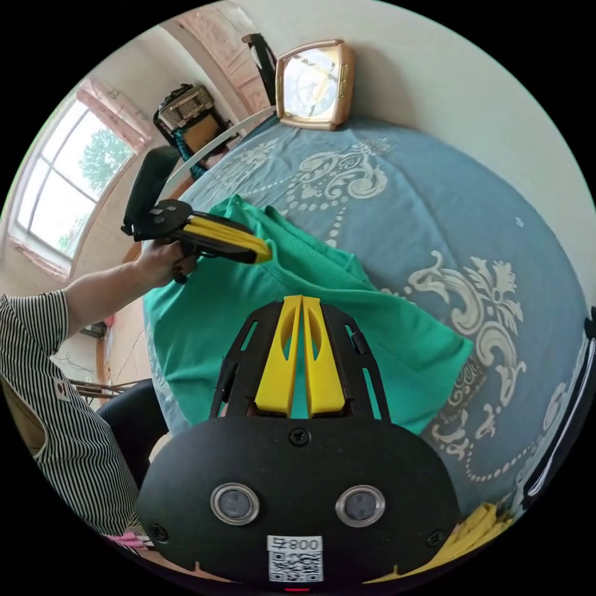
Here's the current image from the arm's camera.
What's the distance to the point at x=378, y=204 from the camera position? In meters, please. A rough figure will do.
0.27

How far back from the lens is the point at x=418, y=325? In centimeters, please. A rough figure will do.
18

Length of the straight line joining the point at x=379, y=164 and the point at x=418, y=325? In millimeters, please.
354

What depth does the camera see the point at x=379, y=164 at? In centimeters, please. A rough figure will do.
29

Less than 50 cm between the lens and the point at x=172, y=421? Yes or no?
yes

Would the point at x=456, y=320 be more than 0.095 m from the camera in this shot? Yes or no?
yes

